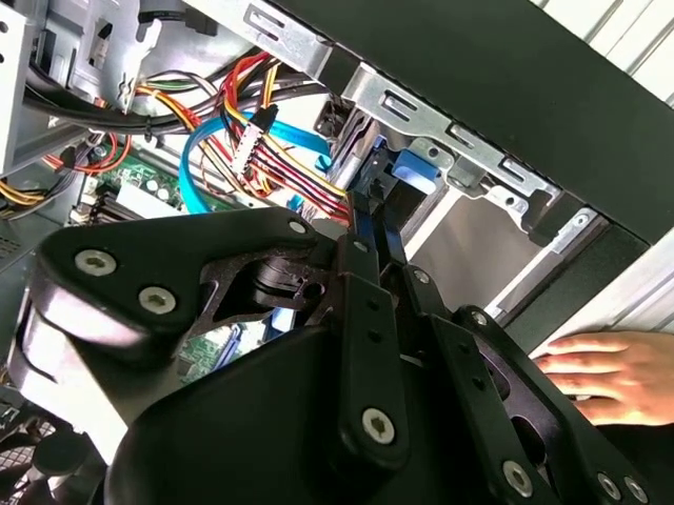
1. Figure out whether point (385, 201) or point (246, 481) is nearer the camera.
point (246, 481)
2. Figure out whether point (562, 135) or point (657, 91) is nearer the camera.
point (562, 135)
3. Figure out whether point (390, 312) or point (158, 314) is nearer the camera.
point (158, 314)
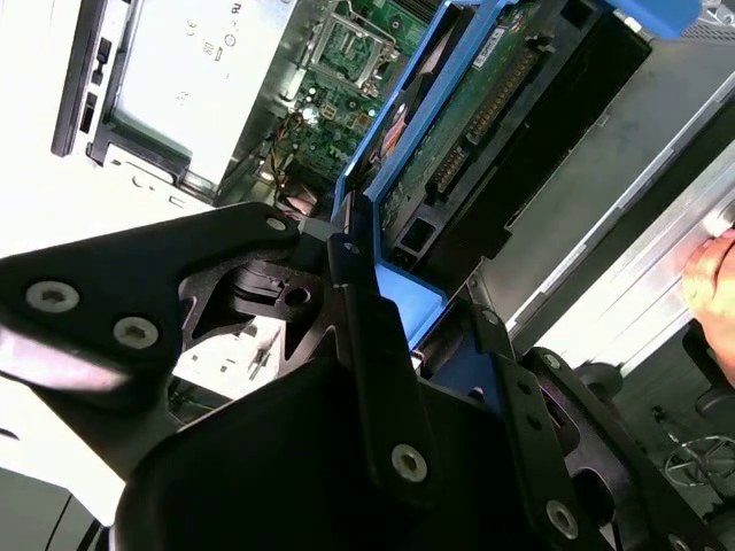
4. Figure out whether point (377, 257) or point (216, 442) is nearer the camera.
point (216, 442)
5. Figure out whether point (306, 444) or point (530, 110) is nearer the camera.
point (306, 444)
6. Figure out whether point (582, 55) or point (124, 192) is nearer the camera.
point (582, 55)
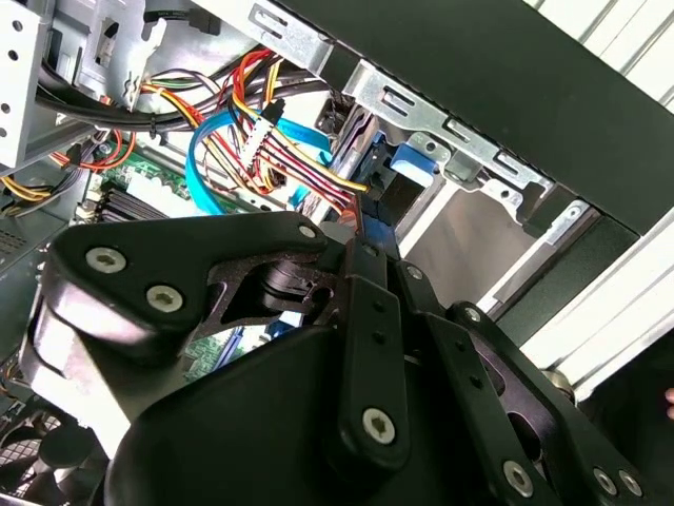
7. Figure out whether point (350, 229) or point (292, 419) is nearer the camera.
point (292, 419)
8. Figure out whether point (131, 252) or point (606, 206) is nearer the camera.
point (131, 252)
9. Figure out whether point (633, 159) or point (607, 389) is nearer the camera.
point (633, 159)
